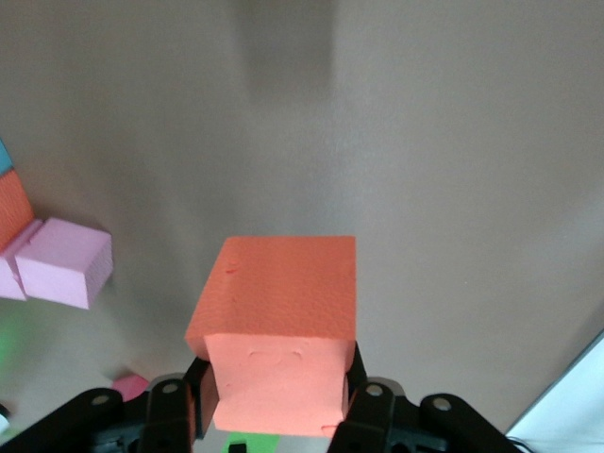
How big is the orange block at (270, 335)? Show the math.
Real span ≈ 8.3 cm
Edge pixels: (270, 237), (270, 432)
Span in pixels = 432 - 237 = 195 px
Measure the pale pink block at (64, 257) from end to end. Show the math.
Real span ≈ 8.2 cm
Edge pixels: (55, 301), (72, 223)
Span in pixels = √((72 - 55)² + (301 - 223)²) = 80 px
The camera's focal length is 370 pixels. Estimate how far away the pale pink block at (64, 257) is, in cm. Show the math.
Depth = focal length · real span / span in pixels = 370 · 8.2 / 80 = 37.9 cm
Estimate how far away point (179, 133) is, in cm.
31.3
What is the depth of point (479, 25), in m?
0.25
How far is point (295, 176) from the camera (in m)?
0.33
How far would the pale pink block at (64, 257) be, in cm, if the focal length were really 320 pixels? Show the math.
Depth = focal length · real span / span in pixels = 320 · 8.2 / 80 = 32.8 cm
